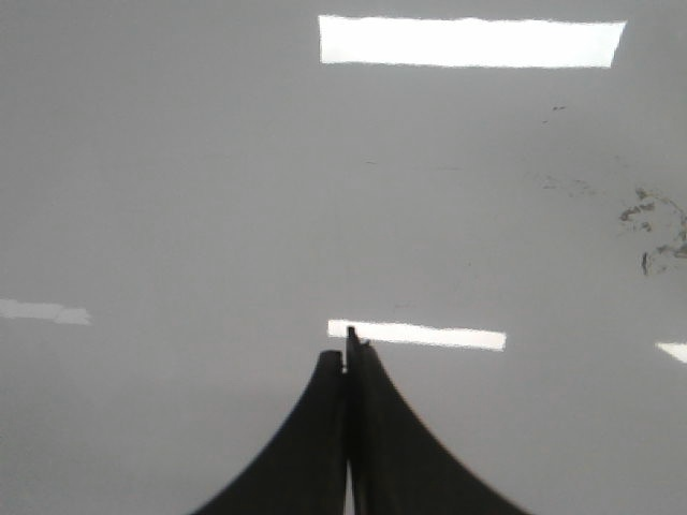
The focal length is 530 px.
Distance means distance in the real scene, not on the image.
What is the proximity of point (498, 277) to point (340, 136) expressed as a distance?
0.145 metres

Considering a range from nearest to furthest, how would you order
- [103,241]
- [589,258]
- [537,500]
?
1. [537,500]
2. [589,258]
3. [103,241]

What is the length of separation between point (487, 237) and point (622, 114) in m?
0.126

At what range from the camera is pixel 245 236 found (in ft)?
1.192

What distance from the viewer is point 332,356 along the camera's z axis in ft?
0.348

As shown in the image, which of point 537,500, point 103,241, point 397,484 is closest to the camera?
point 397,484

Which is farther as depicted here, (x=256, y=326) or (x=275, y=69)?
(x=275, y=69)

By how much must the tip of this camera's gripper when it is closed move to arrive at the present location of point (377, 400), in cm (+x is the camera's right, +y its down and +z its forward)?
(0.3, -0.6, -2.8)

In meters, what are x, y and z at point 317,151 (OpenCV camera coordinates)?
(-0.016, -0.066, 0.373)

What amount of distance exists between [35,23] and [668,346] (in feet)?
1.635

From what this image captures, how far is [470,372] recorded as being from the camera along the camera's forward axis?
1.092 ft

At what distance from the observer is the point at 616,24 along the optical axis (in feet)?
1.234

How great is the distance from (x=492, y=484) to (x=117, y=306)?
264mm

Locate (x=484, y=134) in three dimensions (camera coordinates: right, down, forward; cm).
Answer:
(10.0, -7.7, 36.7)

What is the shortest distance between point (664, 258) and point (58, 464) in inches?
16.00

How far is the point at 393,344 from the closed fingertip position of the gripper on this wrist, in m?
0.228

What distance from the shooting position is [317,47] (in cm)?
39.0

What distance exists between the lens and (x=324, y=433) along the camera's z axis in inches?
3.14

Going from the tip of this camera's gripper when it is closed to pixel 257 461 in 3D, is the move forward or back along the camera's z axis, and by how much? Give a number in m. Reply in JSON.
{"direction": "back", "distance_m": 0.045}

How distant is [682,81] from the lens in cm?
36.4

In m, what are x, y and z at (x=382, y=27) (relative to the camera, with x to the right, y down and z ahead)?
(0.031, -0.160, 0.390)

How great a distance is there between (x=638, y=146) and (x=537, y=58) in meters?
0.091

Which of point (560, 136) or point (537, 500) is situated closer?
point (537, 500)

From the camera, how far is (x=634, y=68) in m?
0.369

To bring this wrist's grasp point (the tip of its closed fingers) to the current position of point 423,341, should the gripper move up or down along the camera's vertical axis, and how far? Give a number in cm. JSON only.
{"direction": "down", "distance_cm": 3.0}

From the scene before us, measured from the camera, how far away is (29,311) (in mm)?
361

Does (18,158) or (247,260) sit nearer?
(247,260)
